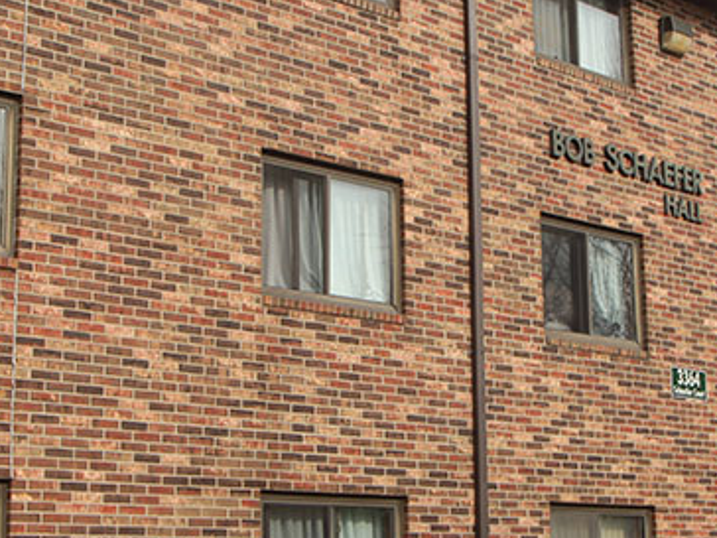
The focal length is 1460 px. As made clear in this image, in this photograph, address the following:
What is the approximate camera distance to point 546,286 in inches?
586

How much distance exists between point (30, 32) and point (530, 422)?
19.8ft

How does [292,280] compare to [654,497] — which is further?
[654,497]

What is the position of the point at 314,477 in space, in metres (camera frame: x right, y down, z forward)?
(-0.37, 1.75, 12.29)

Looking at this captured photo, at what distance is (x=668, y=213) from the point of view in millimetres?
16146

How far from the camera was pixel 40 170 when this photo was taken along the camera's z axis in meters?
11.2

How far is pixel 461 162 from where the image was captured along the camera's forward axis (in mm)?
14145

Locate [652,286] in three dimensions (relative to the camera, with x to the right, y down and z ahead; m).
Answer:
(3.22, 0.19, 15.79)

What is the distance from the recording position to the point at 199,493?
11535mm

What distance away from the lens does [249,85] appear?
1256cm

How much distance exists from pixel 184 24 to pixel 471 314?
3.87m

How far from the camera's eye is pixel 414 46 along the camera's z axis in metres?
14.1

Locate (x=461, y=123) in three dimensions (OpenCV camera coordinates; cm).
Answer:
(102, -143, 1426)

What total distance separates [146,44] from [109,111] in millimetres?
710

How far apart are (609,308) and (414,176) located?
3.04 metres

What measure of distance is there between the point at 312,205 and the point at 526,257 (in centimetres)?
260

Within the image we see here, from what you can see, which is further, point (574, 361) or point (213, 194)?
point (574, 361)

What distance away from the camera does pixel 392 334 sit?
13.2 metres

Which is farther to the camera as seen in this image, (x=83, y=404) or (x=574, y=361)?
(x=574, y=361)

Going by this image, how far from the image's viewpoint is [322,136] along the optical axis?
1304cm

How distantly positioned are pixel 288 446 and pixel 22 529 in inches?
97.5
